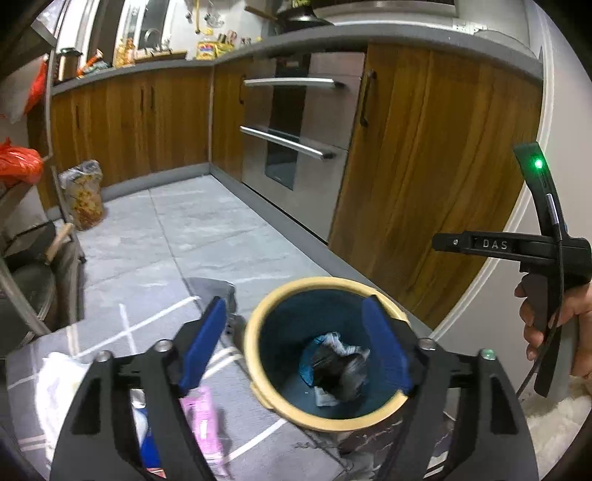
**What is the distance between the camera and the steel oven at (296,126)?**
About 0.69m

**Tell me the distance from the viewpoint to point (120,248).**
About 0.75m

**What's the z-distance of the pink wrapper at (204,418) from the camera?**
About 0.17m

**distance camera point (259,359)**
About 0.27m

**Between point (276,136) and point (427,306), what's closest to the camera?**
Point (427,306)

**Guess how far point (275,91) is from the lens.**
About 0.70m

**Estimate how far from the lens point (319,247) is.**
About 0.80m

